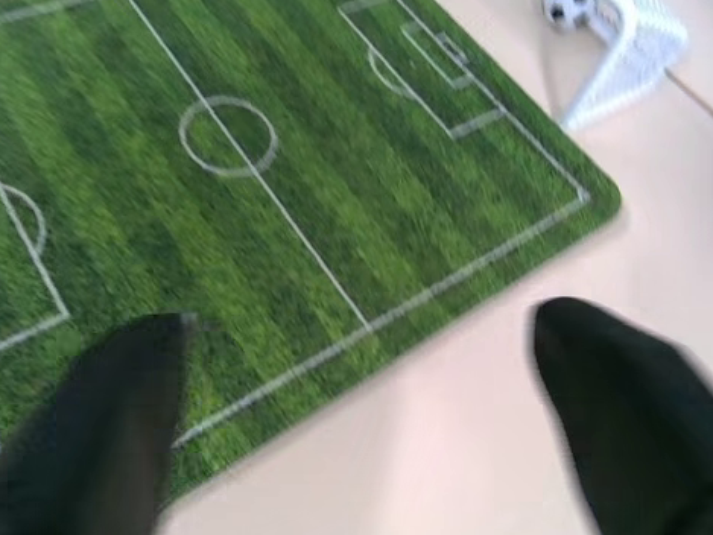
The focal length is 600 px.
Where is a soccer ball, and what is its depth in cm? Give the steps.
Location: (569, 0)
Edge pixels: (543, 3), (593, 3)
Apparent size = 593 - 543 = 50 px
True size ≈ 2.2 cm
Depth = focal length * true size / apparent size = 600 * 2.2 / 50 = 26.4 cm
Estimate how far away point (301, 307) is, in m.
0.186
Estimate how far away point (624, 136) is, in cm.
24.3
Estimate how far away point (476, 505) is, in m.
0.168
